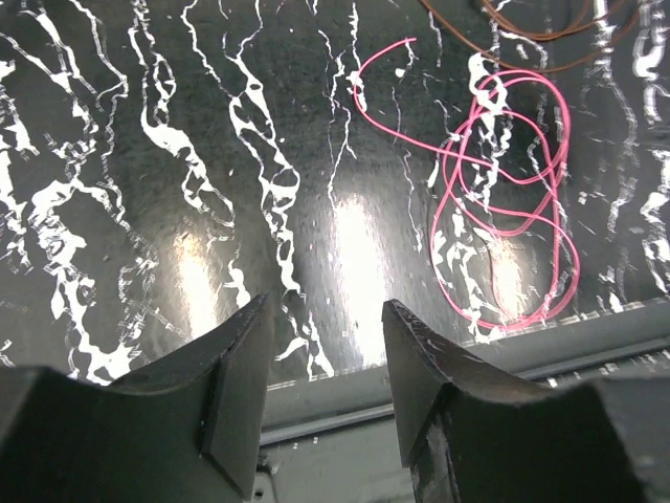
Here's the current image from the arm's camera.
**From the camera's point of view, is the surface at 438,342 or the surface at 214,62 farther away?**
the surface at 214,62

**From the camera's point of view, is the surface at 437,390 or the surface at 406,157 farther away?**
the surface at 406,157

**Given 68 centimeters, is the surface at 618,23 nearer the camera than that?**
yes

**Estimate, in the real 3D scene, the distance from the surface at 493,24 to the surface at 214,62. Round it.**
~19 centimeters

